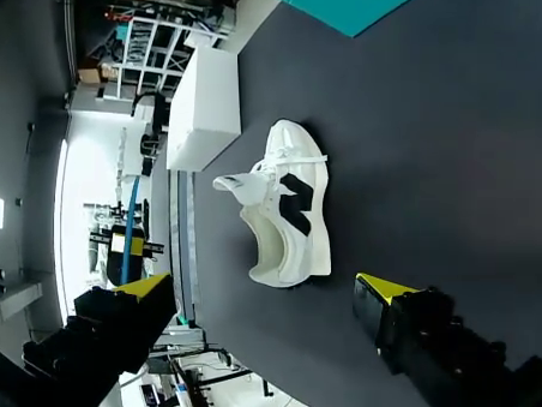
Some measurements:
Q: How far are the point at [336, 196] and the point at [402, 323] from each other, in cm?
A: About 33.5 cm, straight-line.
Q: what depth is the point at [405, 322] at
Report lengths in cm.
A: It's roughly 6.4 cm from the lens.
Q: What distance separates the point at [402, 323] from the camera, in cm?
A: Close to 6.6 cm.
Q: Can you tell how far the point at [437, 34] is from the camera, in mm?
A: Around 219 mm.
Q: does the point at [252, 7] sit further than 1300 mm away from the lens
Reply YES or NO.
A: YES
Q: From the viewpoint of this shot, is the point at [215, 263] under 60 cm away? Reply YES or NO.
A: NO
